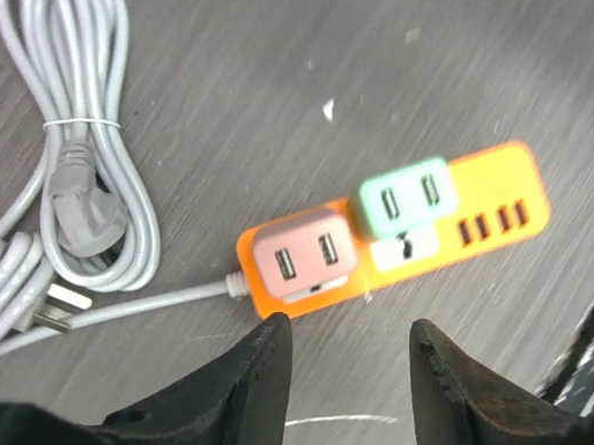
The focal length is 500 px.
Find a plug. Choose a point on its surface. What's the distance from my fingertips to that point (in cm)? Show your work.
Where the fingertips would meet: at (348, 324), depth: about 14.9 cm
Plug: at (304, 252), depth: about 19.9 cm
Forward = object depth - fingertip depth = 19.9 - 14.9 = 5.0 cm
Right of the fingertips: about -1.8 cm
Down from the fingertips: about -2.3 cm
Total distance = sqrt(forward^2 + right^2 + down^2) = sqrt(5.0^2 + (-1.8)^2 + (-2.3)^2) = 5.8 cm
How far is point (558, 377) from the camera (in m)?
0.292
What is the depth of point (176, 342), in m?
0.272
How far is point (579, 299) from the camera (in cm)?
29.3
